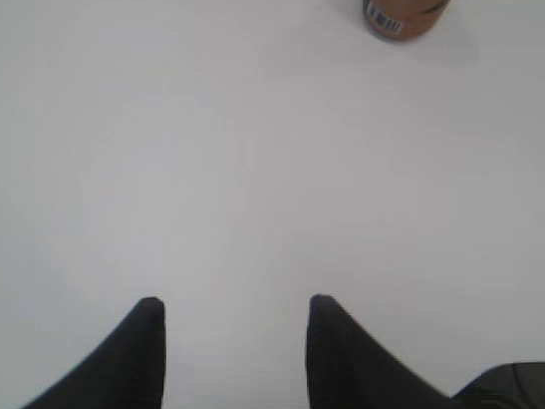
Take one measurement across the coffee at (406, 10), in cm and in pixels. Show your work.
Actual size ~ 5.7 cm
Edges: (363, 10), (443, 10)
Size in pixels = 443 - 363 = 80 px
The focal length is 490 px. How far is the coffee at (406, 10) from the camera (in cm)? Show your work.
Distance = focal length * actual size / size in pixels = 490 * 5.7 / 80 = 34.9 cm
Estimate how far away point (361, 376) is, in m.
0.082
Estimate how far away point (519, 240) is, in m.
0.322
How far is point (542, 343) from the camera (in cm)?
30.2
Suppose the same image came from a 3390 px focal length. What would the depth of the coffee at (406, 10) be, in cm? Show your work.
Distance = focal length * actual size / size in pixels = 3390 * 5.7 / 80 = 241.5 cm
